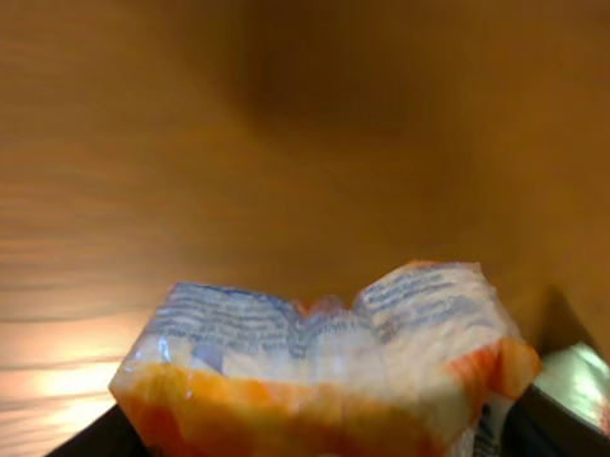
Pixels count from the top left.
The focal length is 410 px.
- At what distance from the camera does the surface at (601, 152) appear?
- 11.1 in
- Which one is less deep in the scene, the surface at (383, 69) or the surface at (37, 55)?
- the surface at (37, 55)
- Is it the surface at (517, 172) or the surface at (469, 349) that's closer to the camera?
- the surface at (469, 349)
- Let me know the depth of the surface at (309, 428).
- 2.4 in
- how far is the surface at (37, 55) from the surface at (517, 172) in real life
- 10.8 in
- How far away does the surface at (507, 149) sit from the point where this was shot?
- 10.2 in
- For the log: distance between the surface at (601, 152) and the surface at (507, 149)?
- 3.2 in
